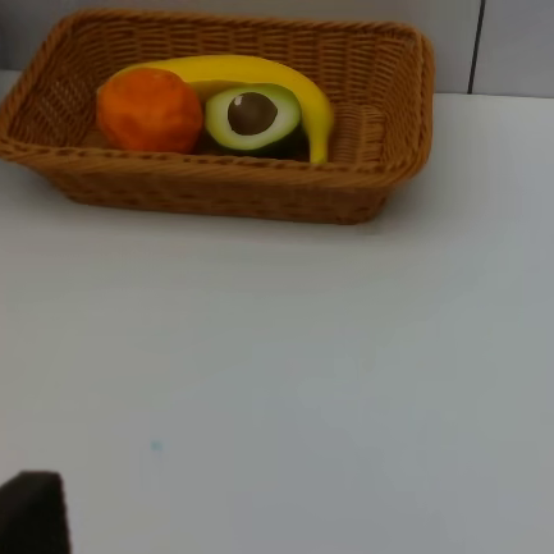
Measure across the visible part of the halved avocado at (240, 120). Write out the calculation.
Actual size ≈ 7.2 cm
Edges: (205, 120), (300, 120)
Apparent size = 300 − 205 = 95 px
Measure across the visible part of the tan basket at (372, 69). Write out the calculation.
Actual size ≈ 30.0 cm
Edges: (2, 105), (431, 126)
Apparent size = √((431 − 2)² + (126 − 105)²) = 430 px
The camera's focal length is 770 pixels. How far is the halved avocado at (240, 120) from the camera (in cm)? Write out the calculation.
Depth = focal length × actual size ÷ apparent size = 770 × 7.2 ÷ 95 = 58.4 cm
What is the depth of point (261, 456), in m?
0.43
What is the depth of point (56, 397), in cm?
45.9
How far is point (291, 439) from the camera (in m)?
0.44
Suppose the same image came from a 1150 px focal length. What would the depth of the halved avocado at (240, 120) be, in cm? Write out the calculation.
Depth = focal length × actual size ÷ apparent size = 1150 × 7.2 ÷ 95 = 87.2 cm
